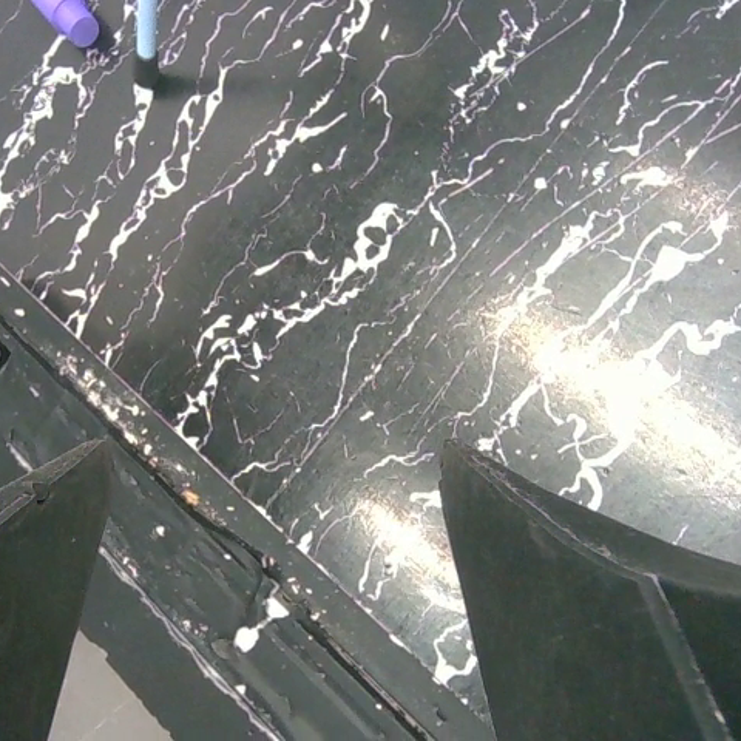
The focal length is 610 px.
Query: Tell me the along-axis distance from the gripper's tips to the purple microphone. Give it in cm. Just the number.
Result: 40.8
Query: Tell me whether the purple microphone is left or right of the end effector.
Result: left
